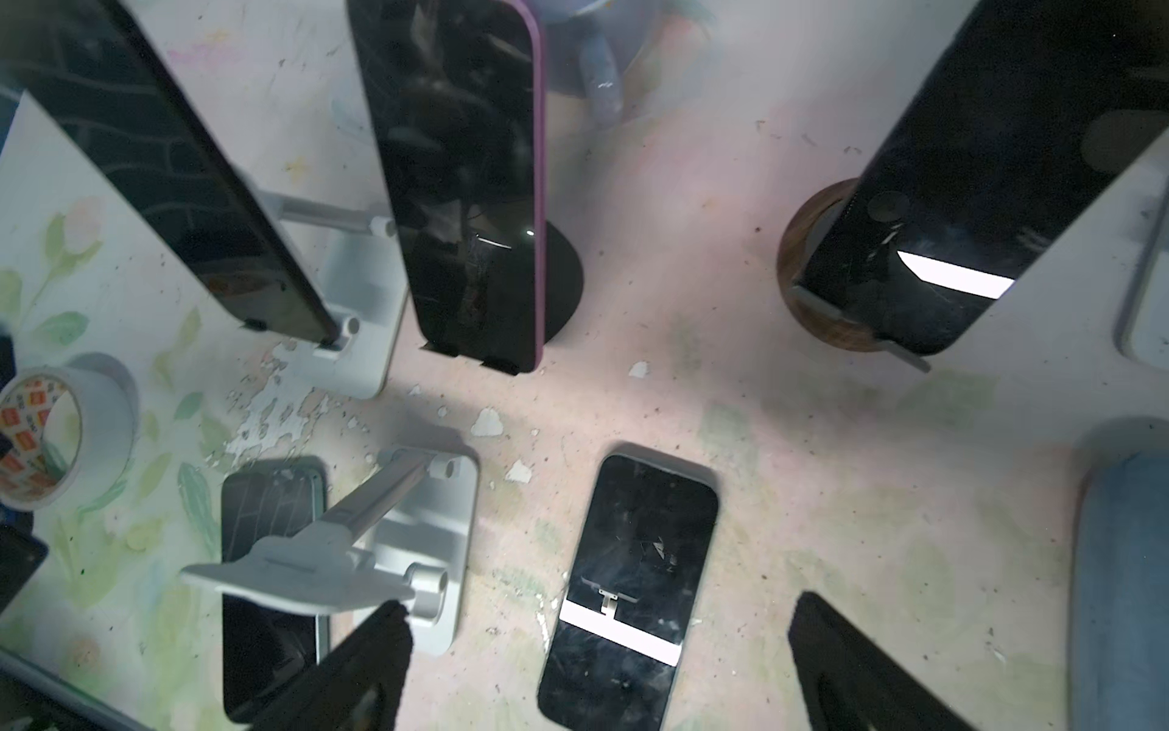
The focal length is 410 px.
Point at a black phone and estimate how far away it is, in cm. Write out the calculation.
Pixel: (614, 653)
Edge pixels: (568, 578), (691, 611)
Span in pixels = √((691 − 568)² + (611 − 578)²) = 127 px
True span ≈ 7.0 cm
Distance from the camera = focal length × true span ÷ span in pixels = 410 × 7.0 ÷ 127 = 22.6 cm
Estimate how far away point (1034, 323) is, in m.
0.223
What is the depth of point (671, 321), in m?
0.252
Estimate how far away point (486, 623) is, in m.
0.252
